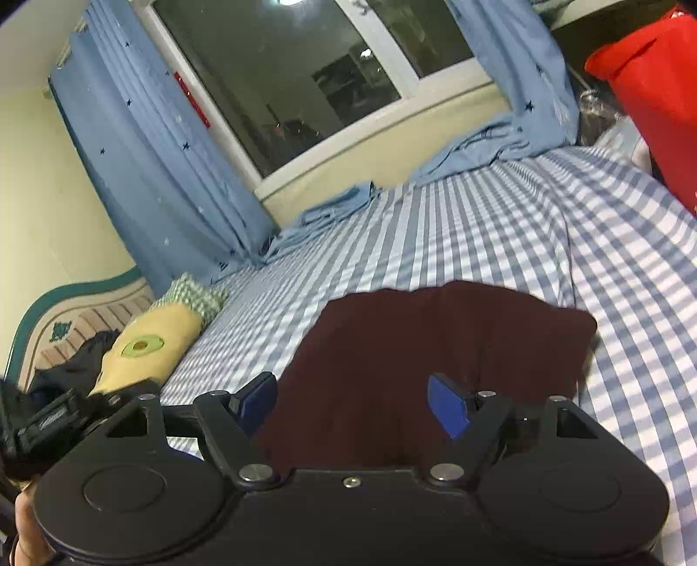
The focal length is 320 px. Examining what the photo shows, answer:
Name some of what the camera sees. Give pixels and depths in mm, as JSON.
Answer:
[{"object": "checked bed", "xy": [479, 227], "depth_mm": 582}]

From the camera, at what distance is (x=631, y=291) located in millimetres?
258

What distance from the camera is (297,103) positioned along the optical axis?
1.272 metres

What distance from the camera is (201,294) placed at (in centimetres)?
113.8

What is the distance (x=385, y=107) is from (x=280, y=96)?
499 mm

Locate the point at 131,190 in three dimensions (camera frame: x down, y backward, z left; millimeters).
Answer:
(-612, -1416, 1216)

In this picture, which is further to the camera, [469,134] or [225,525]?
[469,134]

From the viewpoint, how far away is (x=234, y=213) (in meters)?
1.289

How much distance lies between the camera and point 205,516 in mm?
41

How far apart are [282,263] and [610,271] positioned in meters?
1.099

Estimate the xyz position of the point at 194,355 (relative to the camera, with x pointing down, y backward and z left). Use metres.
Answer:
(0.164, -0.895, 0.480)

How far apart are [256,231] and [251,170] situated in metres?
0.365

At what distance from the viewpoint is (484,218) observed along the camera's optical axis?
0.599 m

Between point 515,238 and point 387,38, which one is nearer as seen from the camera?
point 515,238

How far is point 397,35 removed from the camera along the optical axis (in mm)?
983

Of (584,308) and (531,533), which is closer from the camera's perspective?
(531,533)

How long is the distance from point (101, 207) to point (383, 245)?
177.7 cm

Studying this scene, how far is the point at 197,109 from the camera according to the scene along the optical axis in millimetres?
1196
